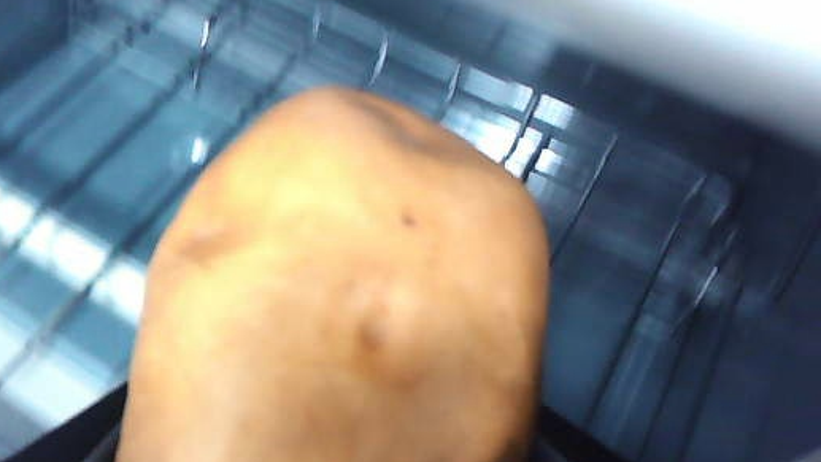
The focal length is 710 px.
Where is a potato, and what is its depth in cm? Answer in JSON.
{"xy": [337, 367], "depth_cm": 7.8}
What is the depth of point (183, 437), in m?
0.078
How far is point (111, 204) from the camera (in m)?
0.241
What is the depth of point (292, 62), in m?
0.254
